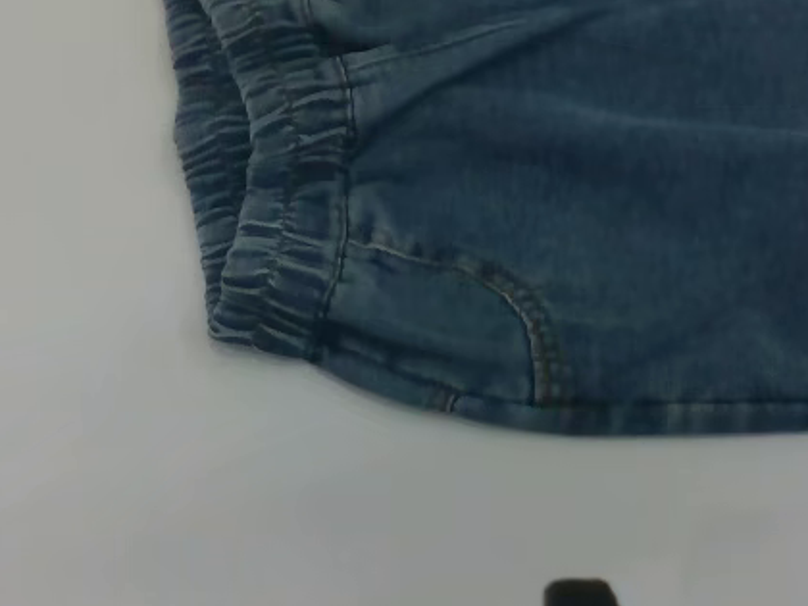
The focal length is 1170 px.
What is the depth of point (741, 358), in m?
0.404
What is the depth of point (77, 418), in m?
0.401
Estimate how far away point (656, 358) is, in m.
0.404
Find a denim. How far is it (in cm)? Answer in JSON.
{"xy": [626, 177], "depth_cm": 42.6}
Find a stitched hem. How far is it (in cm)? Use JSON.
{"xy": [270, 279], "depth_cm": 41.2}
